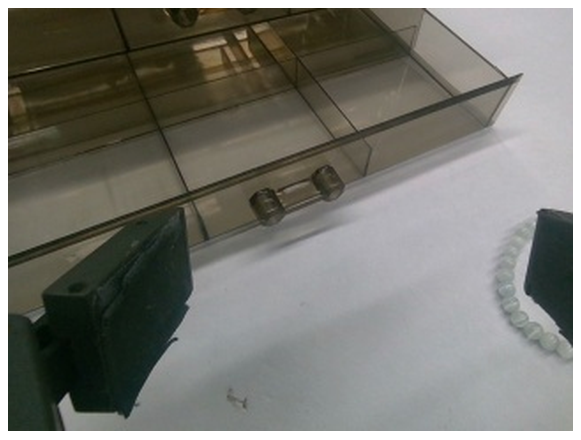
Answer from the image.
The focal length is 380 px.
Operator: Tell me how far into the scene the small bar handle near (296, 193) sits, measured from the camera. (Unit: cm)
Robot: 14.4 cm
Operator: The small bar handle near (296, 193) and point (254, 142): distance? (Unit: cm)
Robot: 4.8 cm
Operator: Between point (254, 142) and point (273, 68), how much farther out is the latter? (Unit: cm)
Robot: 3.1 cm
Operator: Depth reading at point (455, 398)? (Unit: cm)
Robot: 11.4 cm
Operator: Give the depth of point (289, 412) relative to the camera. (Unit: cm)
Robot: 11.4 cm
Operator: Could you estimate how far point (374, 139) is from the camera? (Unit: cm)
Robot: 14.5 cm
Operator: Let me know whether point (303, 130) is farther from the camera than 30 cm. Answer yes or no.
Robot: No
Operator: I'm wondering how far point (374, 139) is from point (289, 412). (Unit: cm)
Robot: 9.9 cm
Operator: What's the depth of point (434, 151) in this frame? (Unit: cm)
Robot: 17.6 cm
